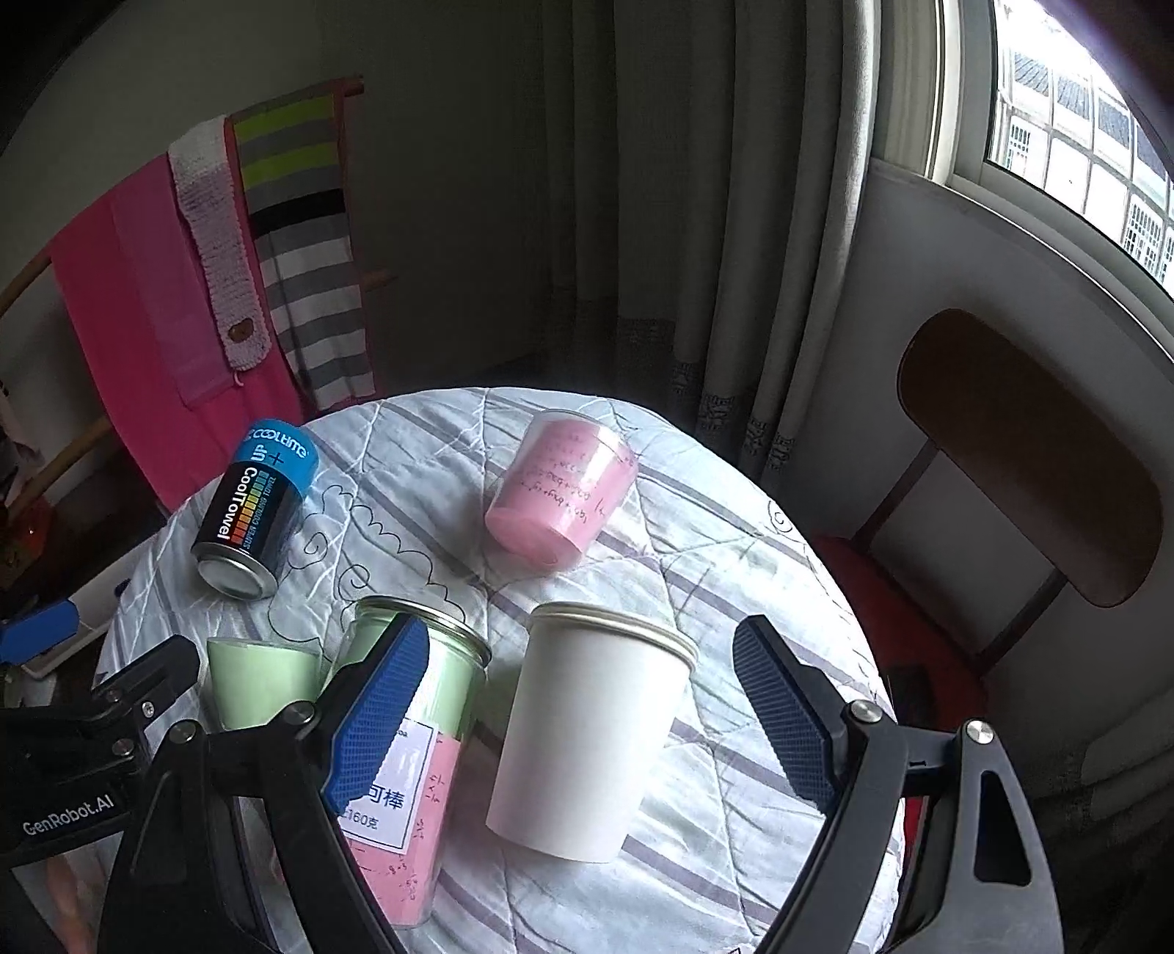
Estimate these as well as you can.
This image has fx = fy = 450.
Question: If this photo were converted to a disparity image with closer points shown lighter, which would be lighter, the green-lidded cookie jar or the pink cup at (572,468)?
A) the pink cup
B) the green-lidded cookie jar
Answer: B

Question: Which vertical rule-of-thirds line is the green-lidded cookie jar nearer to: right or left?
A) right
B) left
Answer: B

Question: Looking through the camera, which side of the green-lidded cookie jar does the pink cup at (572,468) sit on, right or left?
A) left
B) right
Answer: B

Question: Would the lens need a shorter focus distance for the pink cup at (572,468) than for the white paper cup at (605,677)?
A) yes
B) no
Answer: B

